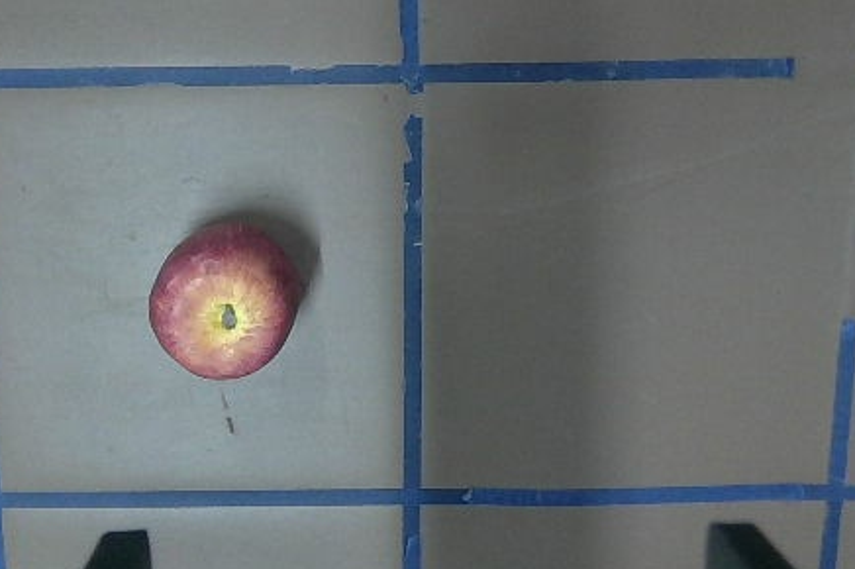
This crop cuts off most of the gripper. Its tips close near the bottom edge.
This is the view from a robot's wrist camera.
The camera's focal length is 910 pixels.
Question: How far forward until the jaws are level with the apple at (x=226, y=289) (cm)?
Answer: 27.2 cm

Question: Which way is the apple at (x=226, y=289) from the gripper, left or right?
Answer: left

